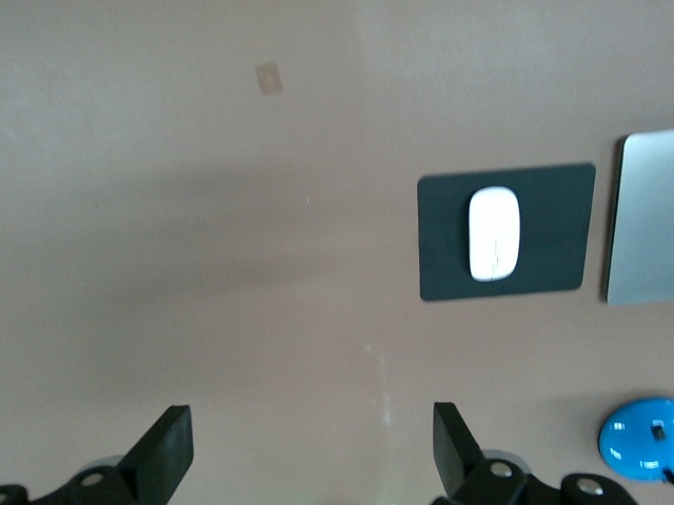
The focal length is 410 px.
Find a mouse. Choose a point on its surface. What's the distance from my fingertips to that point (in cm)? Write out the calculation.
Where the fingertips would meet: pixel (314, 411), depth ≈ 16.4 cm
Mouse: pixel (493, 235), depth ≈ 48.7 cm
Forward = object depth − fingertip depth = 48.7 − 16.4 = 32.3 cm
Right of the fingertips ≈ 19.3 cm
Down from the fingertips ≈ -8.8 cm
Total distance = √(forward² + right² + down²) = √(32.3² + 19.3² + (-8.8)²) = 38.6 cm
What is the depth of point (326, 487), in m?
0.64
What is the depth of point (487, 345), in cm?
55.2
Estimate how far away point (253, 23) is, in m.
0.41
